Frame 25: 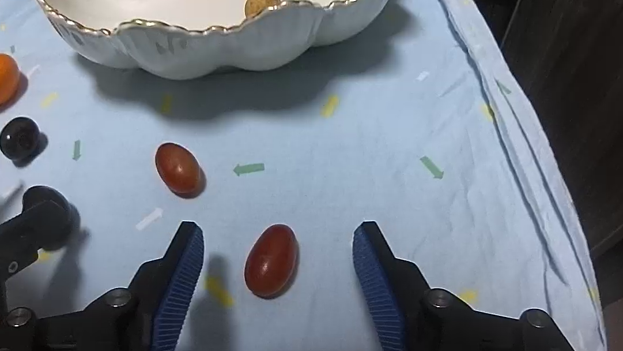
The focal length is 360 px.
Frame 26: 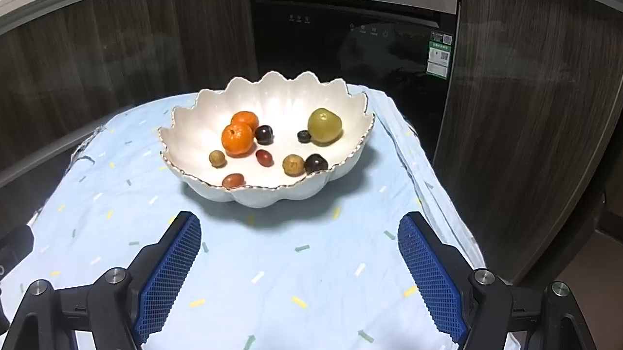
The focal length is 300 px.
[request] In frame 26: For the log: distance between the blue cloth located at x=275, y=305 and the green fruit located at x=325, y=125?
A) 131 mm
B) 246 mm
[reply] B)
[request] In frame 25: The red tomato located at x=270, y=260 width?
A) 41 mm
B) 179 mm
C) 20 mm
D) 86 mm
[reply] C)
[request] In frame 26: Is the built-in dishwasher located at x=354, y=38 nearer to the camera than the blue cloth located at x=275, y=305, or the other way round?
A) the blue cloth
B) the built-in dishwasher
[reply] A)
